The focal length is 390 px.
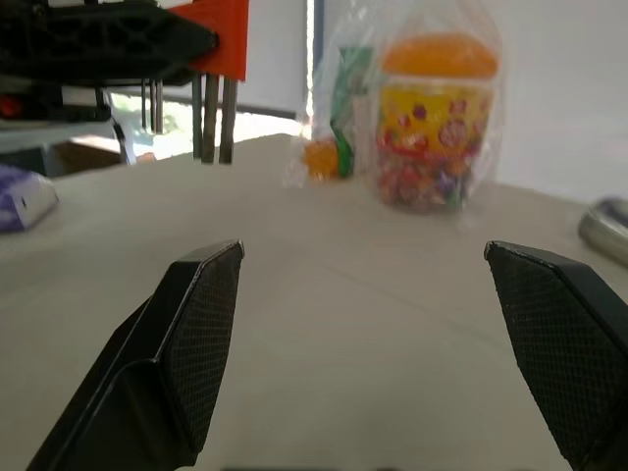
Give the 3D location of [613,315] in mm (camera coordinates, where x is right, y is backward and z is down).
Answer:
(49, -63, 13)

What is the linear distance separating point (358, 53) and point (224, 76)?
44.7 cm

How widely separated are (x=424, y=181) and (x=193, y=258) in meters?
0.42

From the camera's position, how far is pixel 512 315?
9.0 cm

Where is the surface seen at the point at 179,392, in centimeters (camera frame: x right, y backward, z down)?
(-2.1, -6.2, 2.5)

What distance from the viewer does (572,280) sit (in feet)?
0.23

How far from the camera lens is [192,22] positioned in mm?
129

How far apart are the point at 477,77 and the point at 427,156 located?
0.323ft

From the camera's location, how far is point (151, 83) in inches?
5.63

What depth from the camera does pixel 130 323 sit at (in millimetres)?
64

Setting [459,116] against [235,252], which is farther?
[459,116]

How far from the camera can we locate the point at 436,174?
1.516ft

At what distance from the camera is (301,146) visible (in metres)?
0.59

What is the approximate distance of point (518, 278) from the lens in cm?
8.7

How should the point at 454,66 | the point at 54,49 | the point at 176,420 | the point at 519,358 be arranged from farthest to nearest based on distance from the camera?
the point at 454,66 → the point at 54,49 → the point at 519,358 → the point at 176,420

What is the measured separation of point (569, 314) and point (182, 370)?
0.07 meters

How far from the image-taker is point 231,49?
139 mm

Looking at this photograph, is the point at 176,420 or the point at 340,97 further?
the point at 340,97

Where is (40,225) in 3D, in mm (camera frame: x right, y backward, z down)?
(-291, -411, -10)

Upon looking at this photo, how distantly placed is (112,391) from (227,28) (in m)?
0.13

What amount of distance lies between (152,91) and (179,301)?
0.372 ft

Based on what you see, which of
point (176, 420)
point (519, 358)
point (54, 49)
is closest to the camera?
point (176, 420)

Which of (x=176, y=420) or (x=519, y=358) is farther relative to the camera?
(x=519, y=358)
